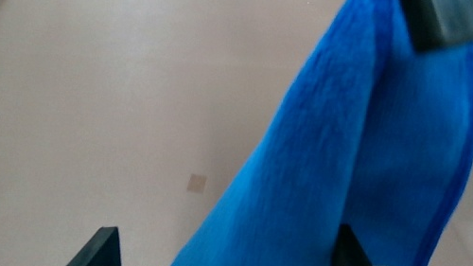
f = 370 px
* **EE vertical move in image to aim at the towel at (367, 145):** up
